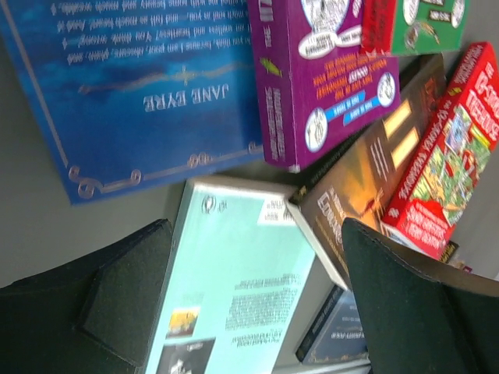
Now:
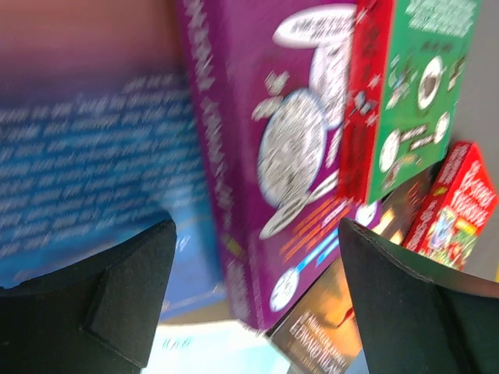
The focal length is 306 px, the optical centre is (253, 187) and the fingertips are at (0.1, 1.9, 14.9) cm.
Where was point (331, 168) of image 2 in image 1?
[357, 19]
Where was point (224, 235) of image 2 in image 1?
[262, 60]
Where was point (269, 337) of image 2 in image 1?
[298, 208]
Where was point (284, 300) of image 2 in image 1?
[316, 143]
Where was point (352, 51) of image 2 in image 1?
out of view
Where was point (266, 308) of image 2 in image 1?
[301, 138]
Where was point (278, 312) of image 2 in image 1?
[311, 153]
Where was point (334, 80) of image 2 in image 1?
out of view
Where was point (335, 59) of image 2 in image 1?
out of view
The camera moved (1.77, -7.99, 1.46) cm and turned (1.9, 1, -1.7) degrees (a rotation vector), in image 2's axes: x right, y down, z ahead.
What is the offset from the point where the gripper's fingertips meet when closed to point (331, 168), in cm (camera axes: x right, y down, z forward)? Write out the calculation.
Match in image 1: (357, 19)
Lens distortion: small
Without the rotation = (357, 19) rotated by (-1.9, -1, 1.7) degrees = (354, 36)
Disparity in y = 36 - 168 = -132 px
Pixels from centre = 36 - 187 = -151 px
Depth = (focal length * move down - pixels from centre * move ahead) / disparity = (306 * (-7.99) - (-151) * 1.46) / (-132) = (-2444.94 - (-220.46)) / (-132) = -2224.48 / (-132) = 16.9 cm
Right of the camera = (x - centre x) * depth / focal length = (331 - 253) * 16.9 / 306 = 4.3 cm
Down from the camera = (y - centre y) * depth / focal length = (168 - 187) * 16.9 / 306 = -1.0 cm
Offset = (right, down, depth) - fingertips = (4.3, -1.0, 16.9) - (0.1, 1.9, 14.9) = (4.2, -2.9, 2.0) cm
Between the fingers? no
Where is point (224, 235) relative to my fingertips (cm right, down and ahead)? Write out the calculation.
Match in image 1: (262, 60)
Lens distortion: small
Without the rotation = (262, 60) rotated by (-1.9, -1, 1.7) degrees = (260, 72)
Disparity in y = 72 - 235 = -163 px
Pixels from centre = 72 - 187 = -115 px
Depth = (focal length * move down - pixels from centre * move ahead) / disparity = (306 * (-7.99) - (-115) * 1.46) / (-163) = (-2444.94 - (-167.9)) / (-163) = -2277.04 / (-163) = 14.0 cm
Right of the camera = (x - centre x) * depth / focal length = (224 - 253) * 14.0 / 306 = -1.3 cm
Down from the camera = (y - centre y) * depth / focal length = (235 - 187) * 14.0 / 306 = 2.2 cm
Offset = (right, down, depth) - fingertips = (-1.3, 2.2, 14.0) - (0.1, 1.9, 14.9) = (-1.4, 0.3, -0.9) cm
Between the fingers? yes
